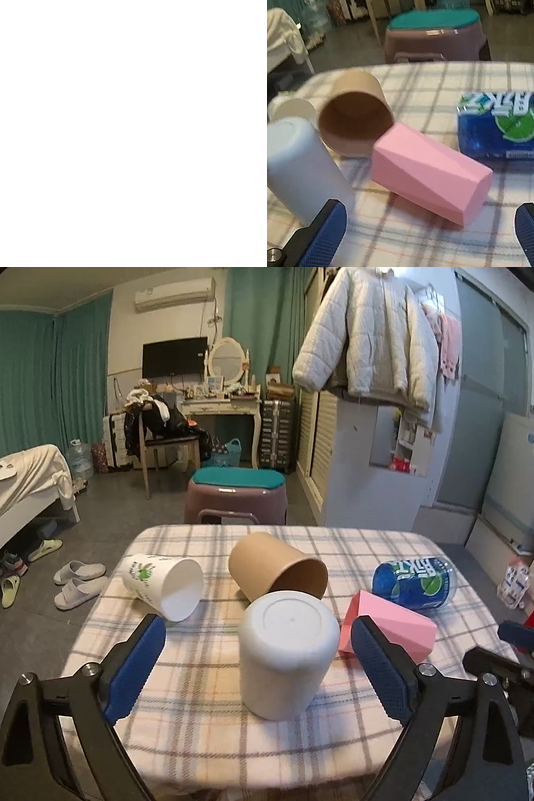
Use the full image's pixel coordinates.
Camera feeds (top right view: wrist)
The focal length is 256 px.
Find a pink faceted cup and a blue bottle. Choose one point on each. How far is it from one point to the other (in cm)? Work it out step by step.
Pink faceted cup: at (431, 176), depth ≈ 19.9 cm
Blue bottle: at (514, 126), depth ≈ 21.8 cm
Difference across the image ≈ 8.3 cm
Depth difference = 21.8 - 19.9 = 1.9 cm
Distance = √(difference across the image² + depth difference²) = √(8.3² + 1.9²) = 8.5 cm
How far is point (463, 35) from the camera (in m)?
0.717
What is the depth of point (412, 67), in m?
0.448
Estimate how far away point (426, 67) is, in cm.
43.6
